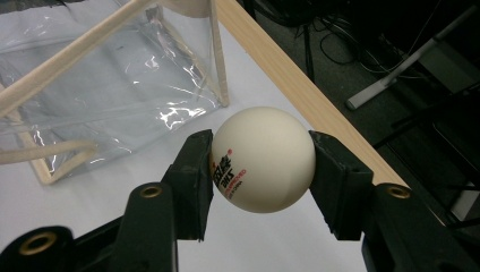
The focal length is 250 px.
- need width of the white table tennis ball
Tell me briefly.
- Just about 3.6 cm.
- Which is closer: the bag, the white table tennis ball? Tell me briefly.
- The white table tennis ball is nearer the lens.
